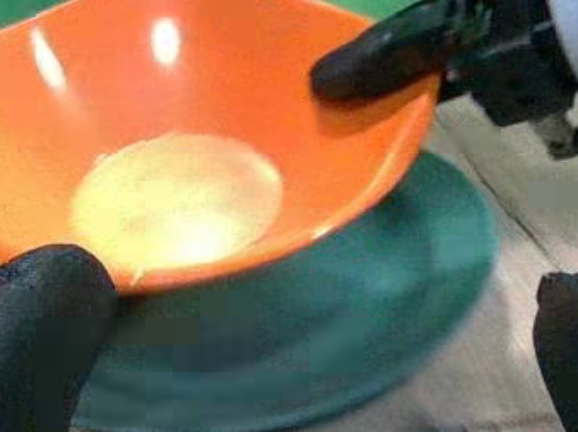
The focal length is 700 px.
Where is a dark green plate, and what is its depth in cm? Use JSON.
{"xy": [283, 345], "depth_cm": 28.8}
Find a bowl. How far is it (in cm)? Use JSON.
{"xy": [139, 123], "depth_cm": 31.9}
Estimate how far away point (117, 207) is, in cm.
28.7
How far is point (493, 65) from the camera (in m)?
0.214
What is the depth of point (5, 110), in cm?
29.1
